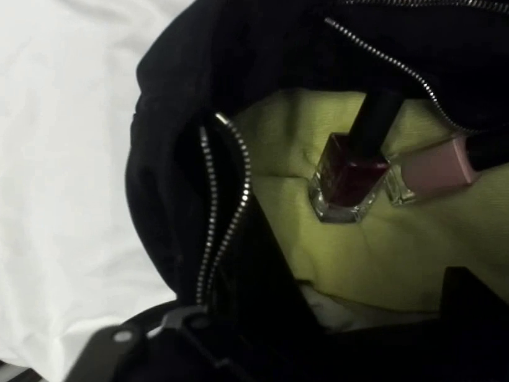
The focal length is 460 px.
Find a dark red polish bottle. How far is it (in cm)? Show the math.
Pixel: (354, 163)
Edges: (329, 222), (384, 91)
Apparent size = √((384 − 329)² + (222 − 91)²) = 142 px
True size ≈ 7.8 cm
Depth = focal length × true size / apparent size = 460 × 7.8 / 142 = 25.3 cm
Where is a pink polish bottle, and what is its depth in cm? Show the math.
Pixel: (434, 171)
Edges: (462, 135), (476, 180)
Apparent size = √((476 − 462)² + (180 − 135)²) = 47 px
True size ≈ 2.3 cm
Depth = focal length × true size / apparent size = 460 × 2.3 / 47 = 22.5 cm
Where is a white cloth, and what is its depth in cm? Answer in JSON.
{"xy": [3, 266], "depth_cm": 38.0}
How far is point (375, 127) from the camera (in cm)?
22.6
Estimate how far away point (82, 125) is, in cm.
33.0
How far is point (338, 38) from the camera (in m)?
0.204
